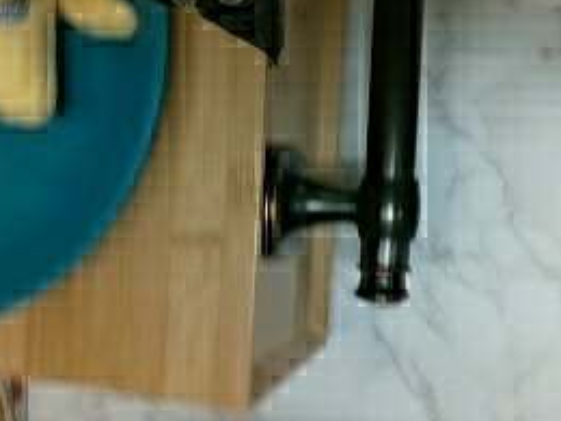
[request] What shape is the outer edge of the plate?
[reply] The visible part of the plate's edge is curved, like part of a circle.
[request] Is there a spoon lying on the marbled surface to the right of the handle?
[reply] No, there isn't.
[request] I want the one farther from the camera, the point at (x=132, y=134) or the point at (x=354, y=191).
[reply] The more distant is the point at (x=354, y=191).
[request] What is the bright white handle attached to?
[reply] The handle is actually dark, close to black, and it is attached to the side of the wooden tray.
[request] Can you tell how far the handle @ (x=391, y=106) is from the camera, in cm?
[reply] That's 27.6 cm.
